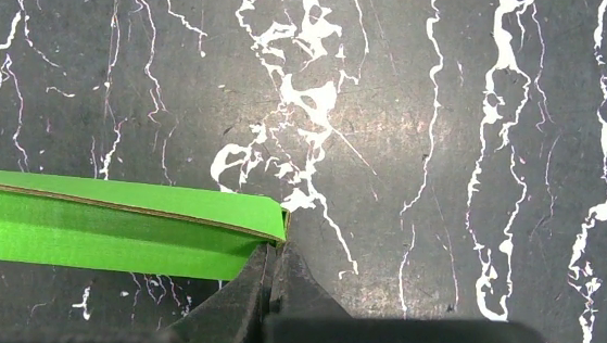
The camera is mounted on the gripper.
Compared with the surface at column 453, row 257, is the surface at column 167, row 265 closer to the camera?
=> yes
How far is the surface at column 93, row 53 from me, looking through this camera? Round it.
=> 9 inches
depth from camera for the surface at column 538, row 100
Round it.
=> 10 inches
